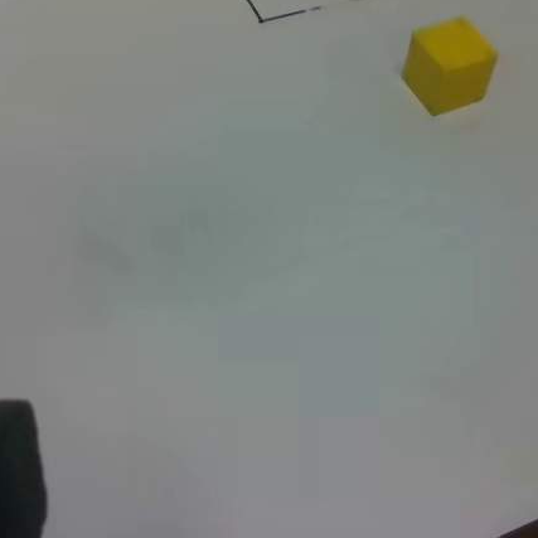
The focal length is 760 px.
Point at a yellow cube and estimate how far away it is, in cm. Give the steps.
Location: (451, 59)
Endpoints: (404, 80), (494, 50)
Size in pixels = √((494 - 404)² + (80 - 50)²) = 95 px
Real size ≈ 5.9 cm
Depth = focal length · real size / size in pixels = 760 · 5.9 / 95 = 47.2 cm
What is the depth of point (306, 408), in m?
0.355
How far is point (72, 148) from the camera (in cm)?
45.8
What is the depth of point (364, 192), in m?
0.442
